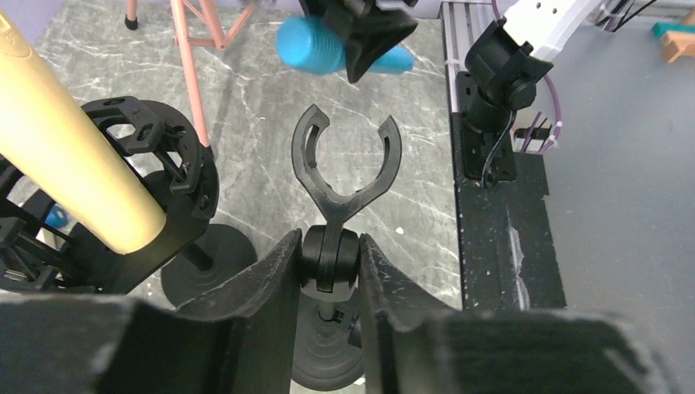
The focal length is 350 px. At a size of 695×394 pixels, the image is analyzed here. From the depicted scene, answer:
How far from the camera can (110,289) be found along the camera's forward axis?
16.4 cm

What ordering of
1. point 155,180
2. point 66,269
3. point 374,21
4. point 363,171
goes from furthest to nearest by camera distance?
1. point 363,171
2. point 374,21
3. point 155,180
4. point 66,269

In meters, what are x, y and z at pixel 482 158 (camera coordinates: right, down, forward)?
(0.187, -0.056, 0.487)

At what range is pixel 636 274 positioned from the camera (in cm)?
42.1

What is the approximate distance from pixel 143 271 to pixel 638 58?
78.7cm

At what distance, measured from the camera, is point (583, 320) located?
0.034m

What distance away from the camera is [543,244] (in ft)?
1.434

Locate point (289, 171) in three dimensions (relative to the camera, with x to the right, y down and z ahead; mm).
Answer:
(-78, -39, 488)

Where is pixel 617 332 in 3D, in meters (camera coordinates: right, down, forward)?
(0.026, 0.013, 0.033)

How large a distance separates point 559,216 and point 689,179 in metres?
0.209

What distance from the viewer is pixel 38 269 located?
13.4 centimetres

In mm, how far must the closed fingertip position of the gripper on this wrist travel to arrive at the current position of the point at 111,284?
109

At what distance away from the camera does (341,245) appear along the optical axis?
13.3 centimetres

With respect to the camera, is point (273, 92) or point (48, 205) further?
point (273, 92)

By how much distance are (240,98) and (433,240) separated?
0.359 meters

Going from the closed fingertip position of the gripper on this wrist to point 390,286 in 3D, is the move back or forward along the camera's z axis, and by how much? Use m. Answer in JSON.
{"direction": "back", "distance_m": 0.060}

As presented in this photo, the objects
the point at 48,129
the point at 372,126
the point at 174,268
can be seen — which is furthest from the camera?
the point at 372,126

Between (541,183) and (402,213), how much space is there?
0.649 feet

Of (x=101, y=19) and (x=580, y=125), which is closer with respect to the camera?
(x=580, y=125)

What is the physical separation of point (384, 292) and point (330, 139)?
0.442 metres

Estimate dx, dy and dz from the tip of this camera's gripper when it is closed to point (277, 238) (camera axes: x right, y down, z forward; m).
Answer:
(-0.080, 0.031, 0.292)

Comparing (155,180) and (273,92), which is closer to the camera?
(155,180)

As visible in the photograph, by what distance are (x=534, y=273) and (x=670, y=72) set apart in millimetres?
467

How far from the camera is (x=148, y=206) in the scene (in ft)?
0.573

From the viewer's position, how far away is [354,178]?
0.483m

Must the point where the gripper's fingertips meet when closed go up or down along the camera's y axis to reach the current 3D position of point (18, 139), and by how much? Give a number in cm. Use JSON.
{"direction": "up", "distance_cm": 3.9}

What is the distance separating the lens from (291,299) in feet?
0.361
